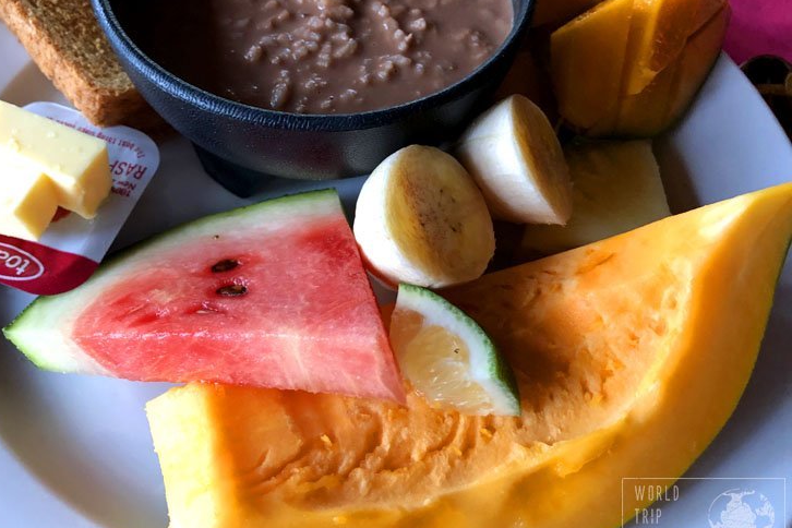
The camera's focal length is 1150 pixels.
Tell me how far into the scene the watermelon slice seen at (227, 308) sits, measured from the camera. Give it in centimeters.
27.6cm.
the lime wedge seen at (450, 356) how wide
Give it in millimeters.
21mm.
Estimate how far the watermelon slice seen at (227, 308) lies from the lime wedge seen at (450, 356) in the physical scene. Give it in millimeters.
55mm.
